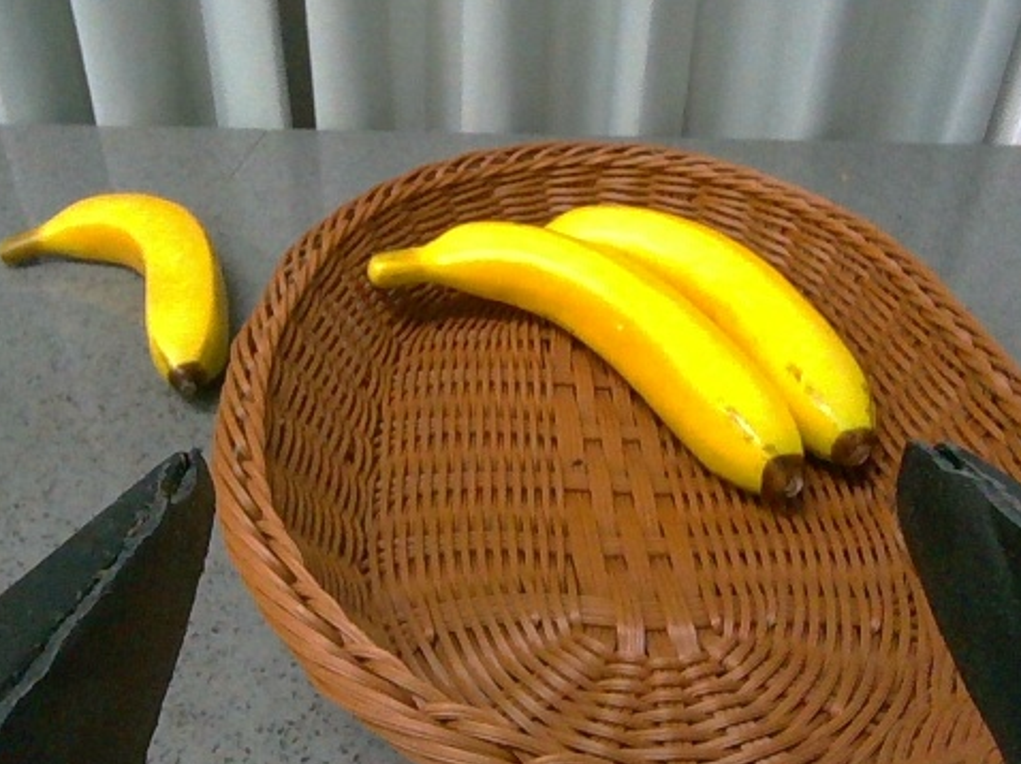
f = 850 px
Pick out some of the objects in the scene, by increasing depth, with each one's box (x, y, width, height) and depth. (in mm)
1. yellow banana: [547, 205, 329, 260]; 302 mm
2. yellow banana: [367, 222, 436, 280]; 303 mm

